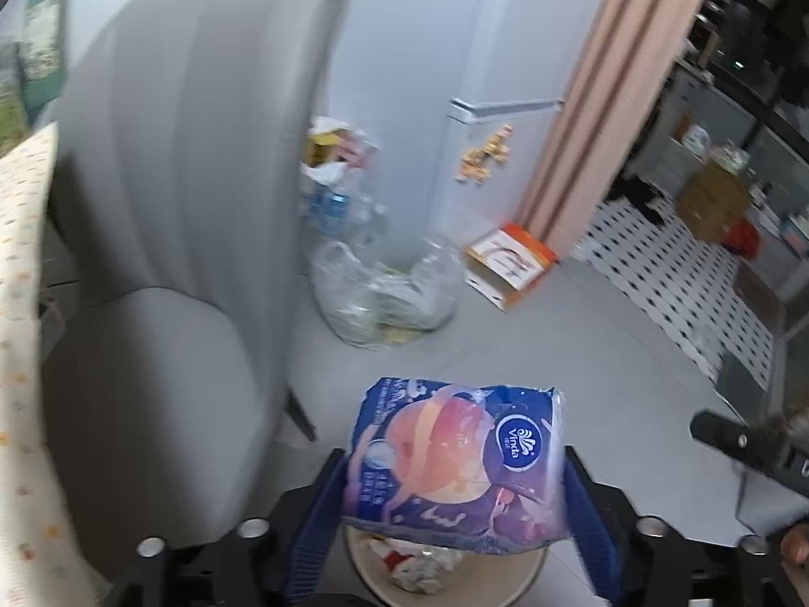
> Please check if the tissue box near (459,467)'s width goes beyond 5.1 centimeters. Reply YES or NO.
YES.
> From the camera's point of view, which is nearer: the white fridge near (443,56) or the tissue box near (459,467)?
The tissue box.
